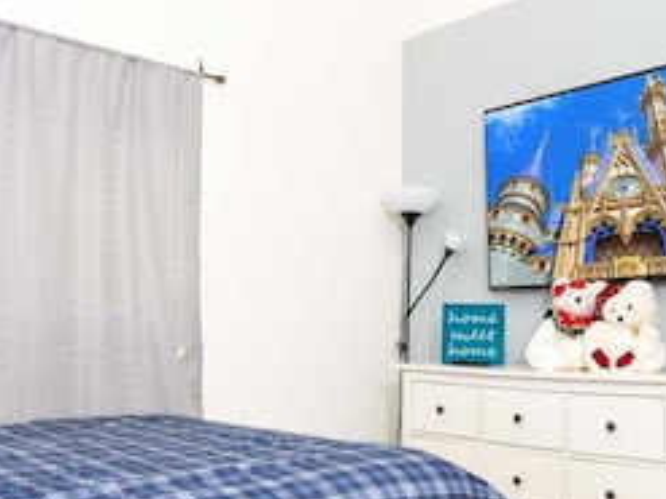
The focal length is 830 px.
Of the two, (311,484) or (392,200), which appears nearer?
(311,484)

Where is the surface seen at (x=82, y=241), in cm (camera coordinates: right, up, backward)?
(-80, 2, -263)

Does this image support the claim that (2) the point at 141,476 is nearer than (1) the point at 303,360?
Yes

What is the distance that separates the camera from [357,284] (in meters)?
3.55

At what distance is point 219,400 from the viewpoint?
2995mm

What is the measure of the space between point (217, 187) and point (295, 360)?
752mm

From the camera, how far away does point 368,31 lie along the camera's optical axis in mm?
3729

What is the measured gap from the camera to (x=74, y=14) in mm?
2705

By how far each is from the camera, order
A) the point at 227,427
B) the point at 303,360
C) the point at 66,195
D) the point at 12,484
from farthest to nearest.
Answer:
the point at 303,360 → the point at 66,195 → the point at 227,427 → the point at 12,484

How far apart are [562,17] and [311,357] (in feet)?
5.26

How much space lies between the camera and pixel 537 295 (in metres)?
3.22

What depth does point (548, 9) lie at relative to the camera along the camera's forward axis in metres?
3.33

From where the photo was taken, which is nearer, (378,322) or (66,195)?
(66,195)

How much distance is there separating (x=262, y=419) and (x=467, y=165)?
4.44 feet

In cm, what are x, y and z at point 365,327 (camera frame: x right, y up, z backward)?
(13, -34, -357)

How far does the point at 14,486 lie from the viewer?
1.37 m

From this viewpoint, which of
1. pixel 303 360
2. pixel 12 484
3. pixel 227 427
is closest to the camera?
pixel 12 484

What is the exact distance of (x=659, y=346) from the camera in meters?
2.73

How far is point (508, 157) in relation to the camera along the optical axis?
11.0 feet

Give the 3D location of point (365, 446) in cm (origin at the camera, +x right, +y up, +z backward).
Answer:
(7, -43, -179)

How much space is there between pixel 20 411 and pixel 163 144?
3.32 ft

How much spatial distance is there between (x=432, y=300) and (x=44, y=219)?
1738mm

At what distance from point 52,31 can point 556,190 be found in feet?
6.03
